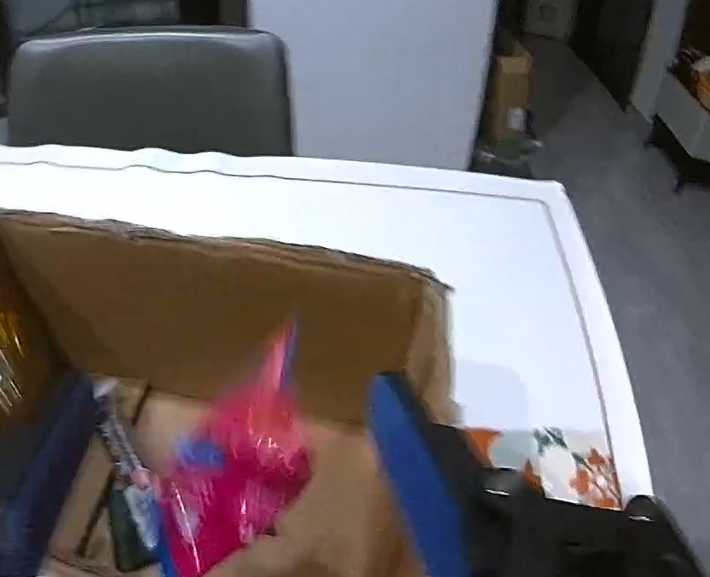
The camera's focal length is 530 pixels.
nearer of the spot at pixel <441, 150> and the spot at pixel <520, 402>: The spot at pixel <520, 402>
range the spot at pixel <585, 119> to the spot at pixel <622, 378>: 2210 millimetres
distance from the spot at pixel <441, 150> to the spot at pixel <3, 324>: 1290 millimetres
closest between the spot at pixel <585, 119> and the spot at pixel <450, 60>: The spot at pixel <450, 60>
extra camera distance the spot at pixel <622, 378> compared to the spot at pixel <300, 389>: 77 millimetres
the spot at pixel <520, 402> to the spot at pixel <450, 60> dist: 1062 millimetres
